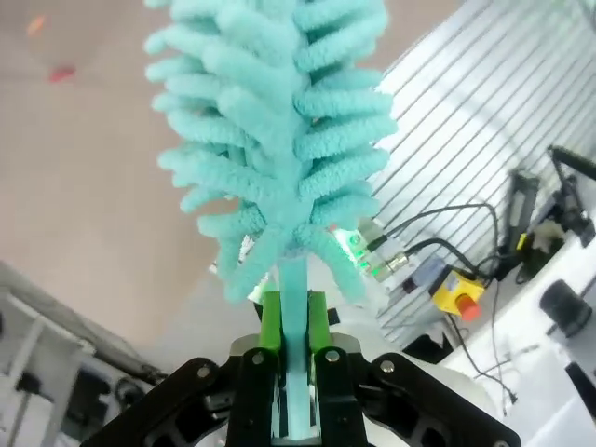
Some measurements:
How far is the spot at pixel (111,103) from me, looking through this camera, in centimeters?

Around 27cm

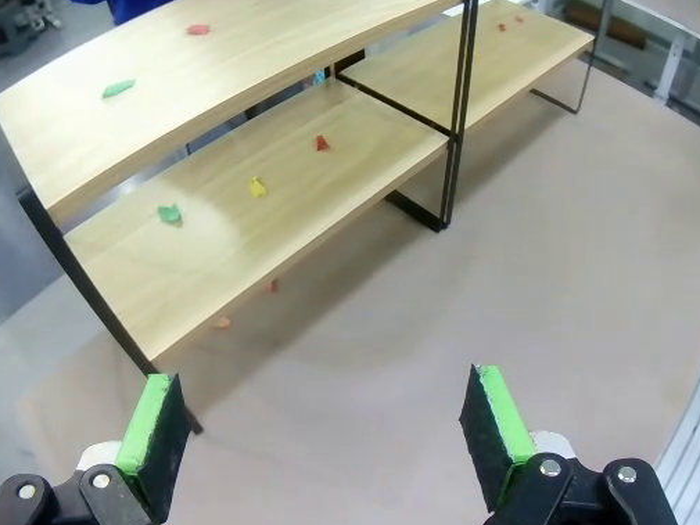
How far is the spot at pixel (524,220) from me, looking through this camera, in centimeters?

Around 68cm

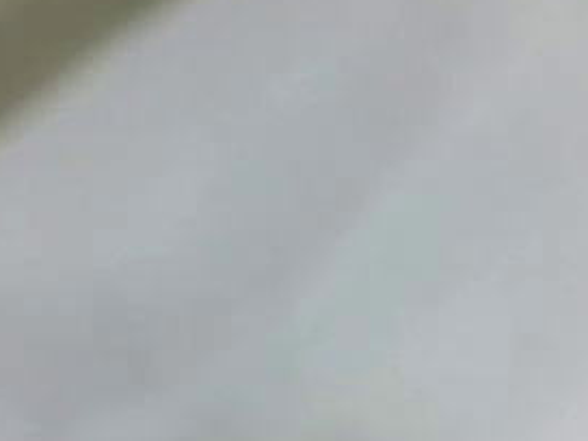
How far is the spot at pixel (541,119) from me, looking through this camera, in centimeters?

Around 26cm

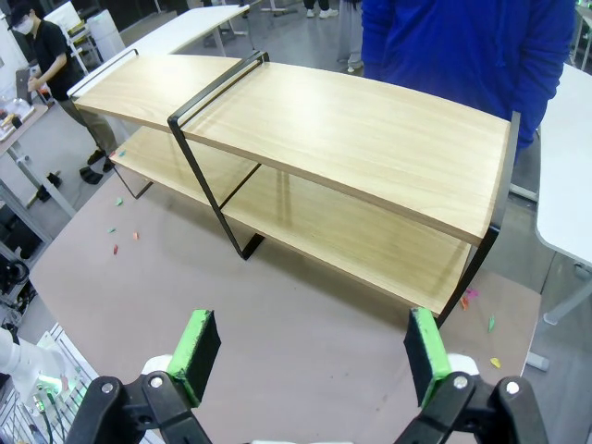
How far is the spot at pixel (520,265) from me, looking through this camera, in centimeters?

Around 125cm

